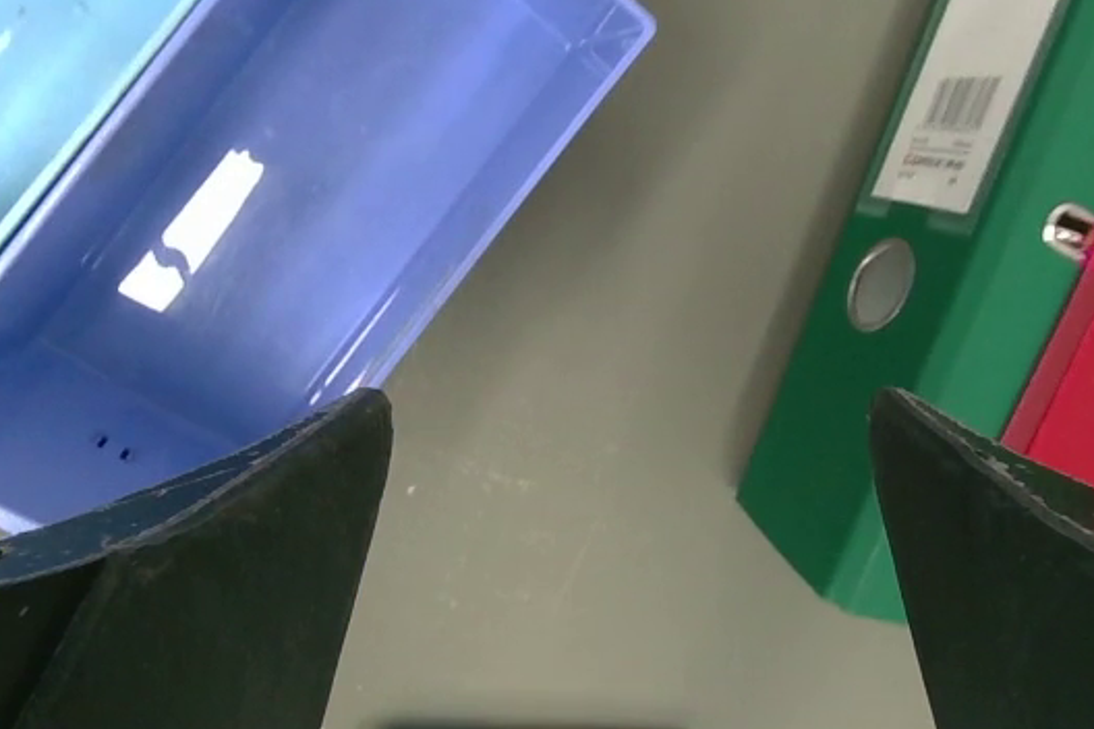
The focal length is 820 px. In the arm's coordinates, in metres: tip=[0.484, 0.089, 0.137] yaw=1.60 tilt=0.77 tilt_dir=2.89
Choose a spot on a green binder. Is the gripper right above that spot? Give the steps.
Green binder: pixel (941, 297)
Spot straight below the gripper: (538, 308)
Gap right in the image ≈ 0.101 m
Gap up in the image ≈ 0.010 m
Image right, in the arm's axes = (cos(yaw), sin(yaw)) = (cos(1.60), sin(1.60)) = (-0.029, 1.000)
Image up, in the arm's axes = (-sin(yaw), cos(yaw)) = (-1.000, -0.029)
Move = gap right * image right + gap up * image up = 0.101 * (-0.029, 1.000) + 0.010 * (-1.000, -0.029) = (-0.013, 0.101) m
New position = tip + move = (0.484, 0.089) + (-0.013, 0.101) = (0.471, 0.190) m
Distance to move = sqrt((-0.013)^2 + 0.101^2) = 0.102 m
Lined up (within 0.02 m)? 0.102 >= 0.02, so no
